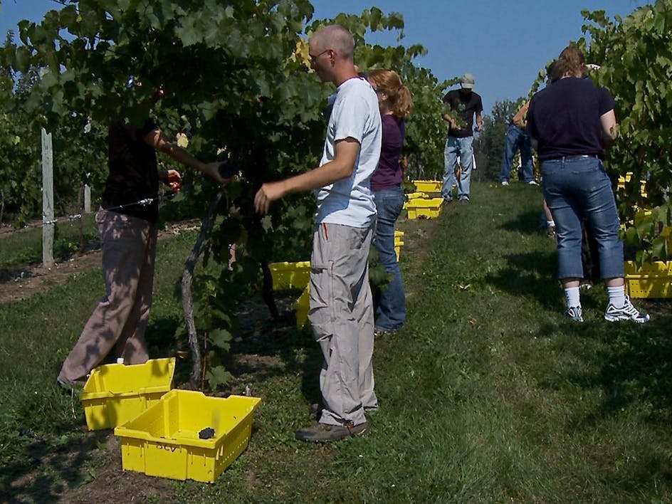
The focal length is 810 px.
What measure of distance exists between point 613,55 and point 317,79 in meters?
2.81

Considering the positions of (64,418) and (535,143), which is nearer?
(64,418)

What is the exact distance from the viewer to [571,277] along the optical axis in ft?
16.9

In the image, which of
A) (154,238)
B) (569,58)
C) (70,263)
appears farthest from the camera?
(70,263)

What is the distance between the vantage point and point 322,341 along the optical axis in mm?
3470

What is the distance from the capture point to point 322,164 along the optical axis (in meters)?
3.38

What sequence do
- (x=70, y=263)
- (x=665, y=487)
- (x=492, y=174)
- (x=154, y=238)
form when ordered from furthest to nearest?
(x=492, y=174), (x=70, y=263), (x=154, y=238), (x=665, y=487)

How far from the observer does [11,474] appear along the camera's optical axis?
328 centimetres

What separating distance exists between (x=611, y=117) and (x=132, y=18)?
10.3ft

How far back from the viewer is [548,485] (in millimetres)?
2941

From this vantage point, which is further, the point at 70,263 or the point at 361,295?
the point at 70,263

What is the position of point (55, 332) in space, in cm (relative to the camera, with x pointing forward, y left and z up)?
(556, 193, -56)

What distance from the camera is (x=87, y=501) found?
9.98 feet

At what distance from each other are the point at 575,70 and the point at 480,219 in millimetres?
5363

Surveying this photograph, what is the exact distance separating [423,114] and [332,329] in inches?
228

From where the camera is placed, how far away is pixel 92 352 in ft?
13.7

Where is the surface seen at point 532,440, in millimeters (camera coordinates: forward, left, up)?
(3348, -810, -775)

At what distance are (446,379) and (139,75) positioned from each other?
2057 millimetres

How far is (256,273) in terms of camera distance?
4397 millimetres

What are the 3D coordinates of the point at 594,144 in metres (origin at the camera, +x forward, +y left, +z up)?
(5.04, -1.60, 0.67)

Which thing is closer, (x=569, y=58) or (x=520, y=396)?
(x=520, y=396)

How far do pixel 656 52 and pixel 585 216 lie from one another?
4.48ft

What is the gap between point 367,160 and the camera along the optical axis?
3463mm
